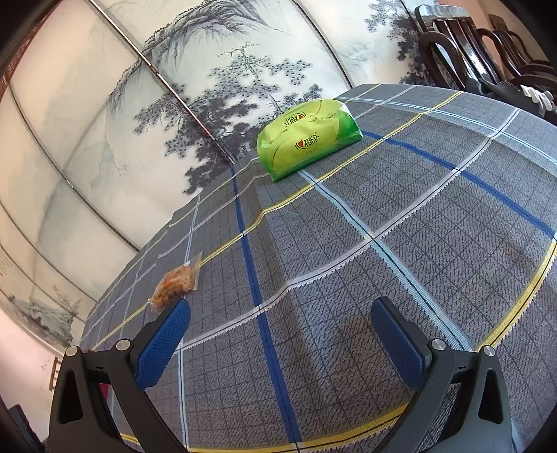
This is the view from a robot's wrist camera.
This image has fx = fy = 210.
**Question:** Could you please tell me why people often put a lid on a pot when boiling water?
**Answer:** A lid keeps the heat in, so the water boils faster.

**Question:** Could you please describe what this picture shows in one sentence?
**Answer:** A gripper with two blue-padded fingers is held over a dark checked cloth on which a green pack and a small clear-wrapped item lie, with wooden chairs and a wall painted with trees in the background.

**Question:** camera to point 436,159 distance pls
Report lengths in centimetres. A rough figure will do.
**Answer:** approx. 15 cm

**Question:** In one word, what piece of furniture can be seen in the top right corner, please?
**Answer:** Chair

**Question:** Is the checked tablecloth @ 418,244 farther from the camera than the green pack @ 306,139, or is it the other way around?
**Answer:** the green pack

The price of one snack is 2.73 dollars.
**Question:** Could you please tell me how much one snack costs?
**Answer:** One snack costs 2.73 dollars.

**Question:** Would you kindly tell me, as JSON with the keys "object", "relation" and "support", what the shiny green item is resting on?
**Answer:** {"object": "green pack", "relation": "on", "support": "checked cloth"}

